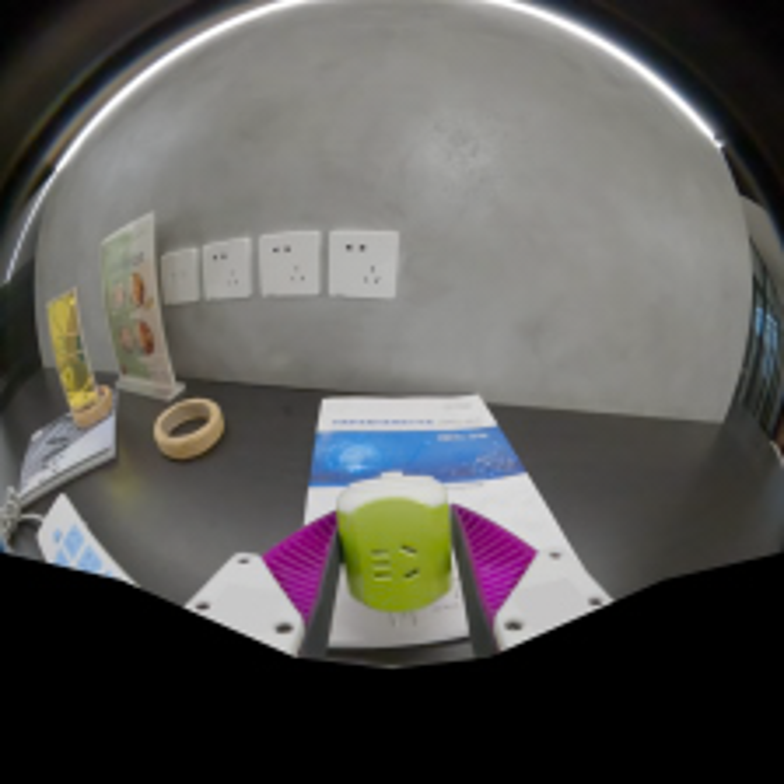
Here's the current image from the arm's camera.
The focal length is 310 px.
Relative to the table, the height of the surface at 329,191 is 28.6 cm.
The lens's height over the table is 22.8 cm.
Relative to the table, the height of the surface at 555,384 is 4.2 cm.
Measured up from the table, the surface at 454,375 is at 4.2 cm.
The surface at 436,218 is 25.1 cm above the table.
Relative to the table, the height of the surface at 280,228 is 24.0 cm.
